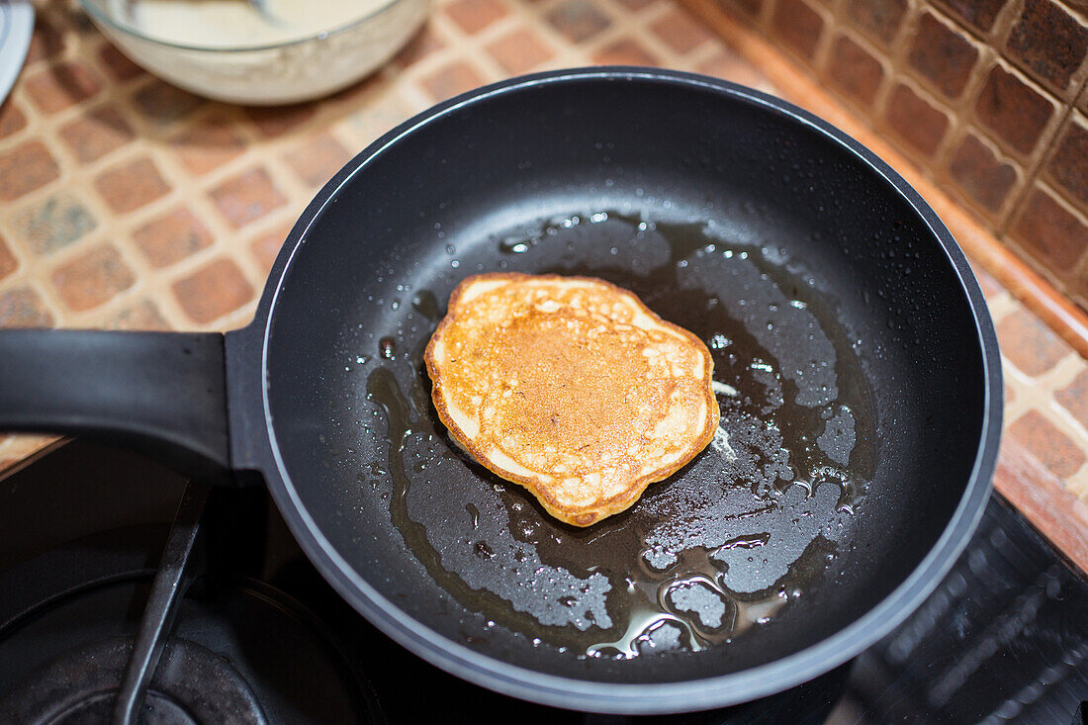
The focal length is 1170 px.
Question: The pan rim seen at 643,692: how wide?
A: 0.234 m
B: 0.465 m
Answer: A: 0.234 m

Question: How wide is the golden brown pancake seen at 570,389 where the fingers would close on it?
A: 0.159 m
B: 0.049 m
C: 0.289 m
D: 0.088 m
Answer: D: 0.088 m

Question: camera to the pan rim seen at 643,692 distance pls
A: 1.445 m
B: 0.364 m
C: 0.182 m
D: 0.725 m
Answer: B: 0.364 m

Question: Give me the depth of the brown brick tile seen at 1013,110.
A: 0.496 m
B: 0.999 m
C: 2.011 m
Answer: A: 0.496 m

